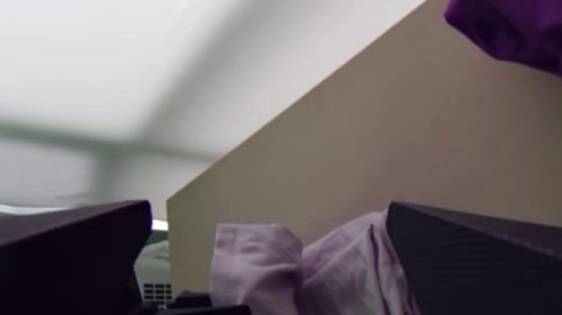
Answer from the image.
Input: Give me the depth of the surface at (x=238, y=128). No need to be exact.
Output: 84 cm.
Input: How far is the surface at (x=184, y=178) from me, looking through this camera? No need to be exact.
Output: 104 cm.
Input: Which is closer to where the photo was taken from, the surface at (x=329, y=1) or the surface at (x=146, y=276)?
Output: The surface at (x=329, y=1).
